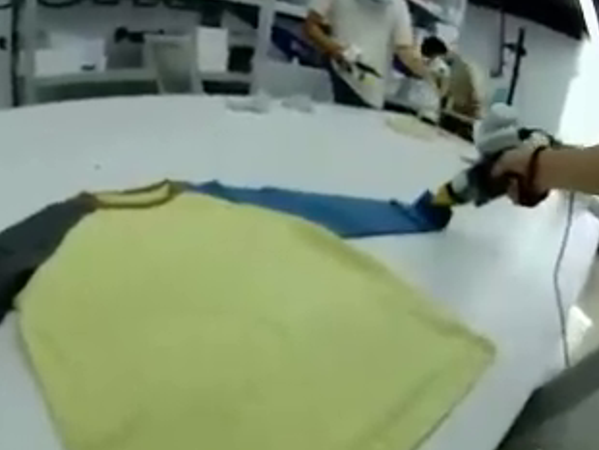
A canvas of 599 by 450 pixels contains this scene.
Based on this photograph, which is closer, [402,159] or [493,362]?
[493,362]

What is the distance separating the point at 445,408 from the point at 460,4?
567.4cm

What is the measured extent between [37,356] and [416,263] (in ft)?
1.40

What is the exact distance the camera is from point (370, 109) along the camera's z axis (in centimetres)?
190.0

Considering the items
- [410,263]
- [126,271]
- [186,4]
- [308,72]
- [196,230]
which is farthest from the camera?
[186,4]

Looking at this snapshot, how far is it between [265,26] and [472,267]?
2475 millimetres

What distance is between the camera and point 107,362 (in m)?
0.24

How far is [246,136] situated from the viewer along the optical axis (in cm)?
87.0

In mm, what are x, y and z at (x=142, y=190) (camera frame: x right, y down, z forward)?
(-199, -49, 502)

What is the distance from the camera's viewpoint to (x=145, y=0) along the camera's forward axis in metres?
2.50

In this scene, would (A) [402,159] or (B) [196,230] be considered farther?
(A) [402,159]

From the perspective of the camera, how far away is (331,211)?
1.879 feet

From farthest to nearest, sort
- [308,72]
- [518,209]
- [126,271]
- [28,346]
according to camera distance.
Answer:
[308,72] > [518,209] > [126,271] > [28,346]

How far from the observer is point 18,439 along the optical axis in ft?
0.55

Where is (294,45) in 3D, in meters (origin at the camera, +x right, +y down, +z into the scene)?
(0.042, -1.645, 3.528)

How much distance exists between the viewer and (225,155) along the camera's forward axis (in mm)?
711

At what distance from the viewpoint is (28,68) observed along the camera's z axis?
1.62 meters

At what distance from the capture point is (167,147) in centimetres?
69.5

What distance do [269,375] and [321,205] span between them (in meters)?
0.34

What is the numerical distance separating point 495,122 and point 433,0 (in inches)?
189.38

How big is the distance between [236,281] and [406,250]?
25.9 centimetres

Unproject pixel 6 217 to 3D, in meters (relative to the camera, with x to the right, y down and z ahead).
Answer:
(-0.324, -0.022, 0.379)

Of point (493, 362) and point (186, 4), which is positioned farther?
point (186, 4)
